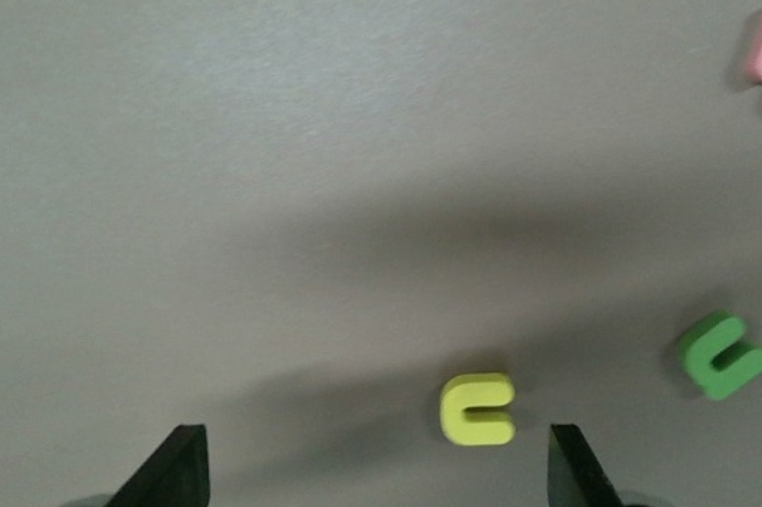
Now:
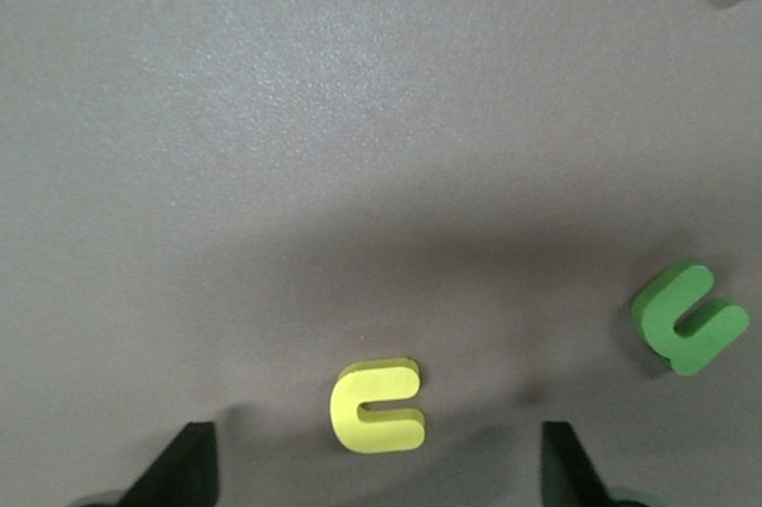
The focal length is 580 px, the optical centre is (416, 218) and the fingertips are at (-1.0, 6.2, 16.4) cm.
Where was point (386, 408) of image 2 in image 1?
[485, 411]
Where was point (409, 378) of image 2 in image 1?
[504, 390]
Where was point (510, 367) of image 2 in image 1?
[580, 384]
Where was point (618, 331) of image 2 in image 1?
[665, 362]
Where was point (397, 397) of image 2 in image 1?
[494, 404]
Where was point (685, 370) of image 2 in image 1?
[715, 396]
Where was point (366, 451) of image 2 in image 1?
[464, 443]
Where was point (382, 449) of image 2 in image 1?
[477, 443]
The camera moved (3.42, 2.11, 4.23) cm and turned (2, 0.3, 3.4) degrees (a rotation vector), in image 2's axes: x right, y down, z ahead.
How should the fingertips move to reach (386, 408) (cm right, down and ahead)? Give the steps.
Match in image 1: (485, 411)
Lens distortion: small
Corrected for the turn = (485, 411) rotated by (-2, -0.3, -3.4) degrees = (495, 429)
Disparity in x = 495 - 386 = 109 px
Pixels from centre = 495 - 416 = 79 px
Depth = (focal length · move right - pixels from centre · move ahead) / disparity = (580 · 3.42 - 79 · 4.23) / 109 = (1983.6 - 334.17) / 109 = 1649.43 / 109 = 15.1 cm
Right of the camera = (x - centre x) · depth / focal length = (386 - 416) · 15.1 / 580 = -0.8 cm
Down from the camera = (y - centre y) · depth / focal length = (408 - 218) · 15.1 / 580 = 4.9 cm
From the fingertips = (right, down, depth) - fingertips = (-0.8, 4.9, 15.1) - (-1.0, 6.2, 16.4) = (0.2, -1.3, -1.3) cm
Between the fingers? maybe
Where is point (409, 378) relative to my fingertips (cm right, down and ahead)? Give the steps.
Match in image 1: (504, 390)
Lens distortion: small
Corrected for the turn = (504, 390) rotated by (-2, -0.3, -3.4) degrees = (513, 407)
Disparity in x = 513 - 409 = 104 px
Pixels from centre = 513 - 416 = 97 px
Depth = (focal length · move right - pixels from centre · move ahead) / disparity = (580 · 3.42 - 97 · 4.23) / 104 = (1983.6 - 410.31) / 104 = 1573.29 / 104 = 15.1 cm
Right of the camera = (x - centre x) · depth / focal length = (409 - 416) · 15.1 / 580 = -0.2 cm
Down from the camera = (y - centre y) · depth / focal length = (378 - 218) · 15.1 / 580 = 4.2 cm
From the fingertips = (right, down, depth) - fingertips = (-0.2, 4.2, 15.1) - (-1.0, 6.2, 16.4) = (0.8, -2.0, -1.3) cm
Between the fingers? no
